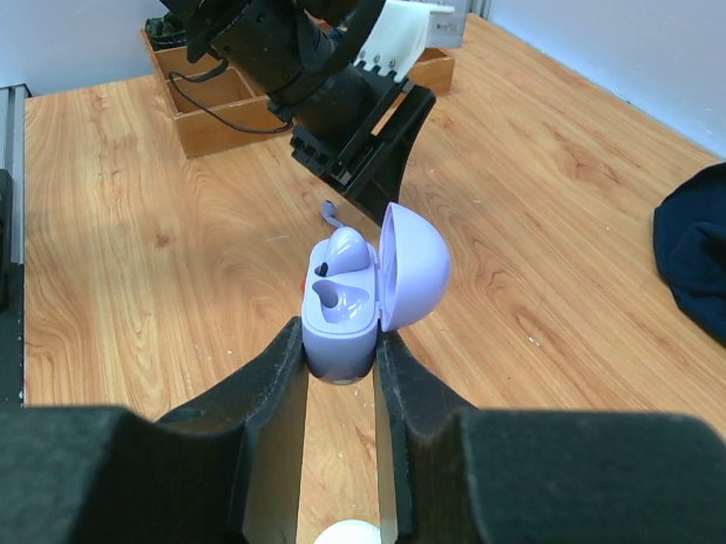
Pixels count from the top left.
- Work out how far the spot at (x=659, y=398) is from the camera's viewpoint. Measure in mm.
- Its depth is about 319 millimeters.
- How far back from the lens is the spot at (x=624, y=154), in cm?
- It's roughly 51.6 centimeters from the lens.
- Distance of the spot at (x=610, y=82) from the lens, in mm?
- Depth: 640 millimeters.
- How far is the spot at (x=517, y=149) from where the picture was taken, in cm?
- Looks like 51.9 centimeters.
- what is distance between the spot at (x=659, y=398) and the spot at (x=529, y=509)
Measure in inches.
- I'd say 14.1 inches.
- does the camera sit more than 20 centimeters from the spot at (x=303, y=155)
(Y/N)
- Y
